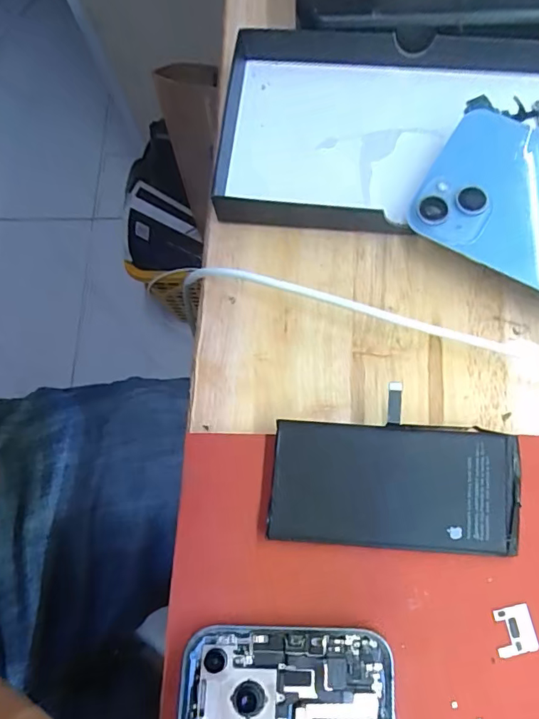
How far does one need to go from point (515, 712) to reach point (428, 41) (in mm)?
305

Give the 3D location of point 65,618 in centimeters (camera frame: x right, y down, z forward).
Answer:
(-12.8, 17.3, 29.3)

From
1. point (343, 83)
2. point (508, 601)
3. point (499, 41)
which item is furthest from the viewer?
point (343, 83)

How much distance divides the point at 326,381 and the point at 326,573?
3.29 inches

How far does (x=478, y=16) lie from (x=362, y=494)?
0.782 feet

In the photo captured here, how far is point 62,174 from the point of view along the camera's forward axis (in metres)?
1.264

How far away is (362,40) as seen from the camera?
274mm

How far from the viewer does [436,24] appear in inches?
10.31

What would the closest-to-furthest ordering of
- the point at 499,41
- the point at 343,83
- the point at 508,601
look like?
the point at 508,601
the point at 499,41
the point at 343,83

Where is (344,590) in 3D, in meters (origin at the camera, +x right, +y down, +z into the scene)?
(0.030, 0.093, 0.165)

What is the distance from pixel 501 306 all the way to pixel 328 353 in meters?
0.083

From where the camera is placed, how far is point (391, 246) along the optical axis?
9.27 inches

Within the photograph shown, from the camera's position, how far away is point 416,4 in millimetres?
266

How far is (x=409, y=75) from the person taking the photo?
275mm

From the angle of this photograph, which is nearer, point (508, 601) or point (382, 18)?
point (508, 601)

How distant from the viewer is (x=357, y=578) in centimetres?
16.6

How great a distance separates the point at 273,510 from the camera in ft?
0.585

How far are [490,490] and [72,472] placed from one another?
0.270 metres

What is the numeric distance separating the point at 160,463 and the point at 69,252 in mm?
1161

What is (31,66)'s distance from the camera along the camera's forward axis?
3.969ft

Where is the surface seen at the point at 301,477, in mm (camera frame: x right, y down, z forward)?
(15, 52, 183)
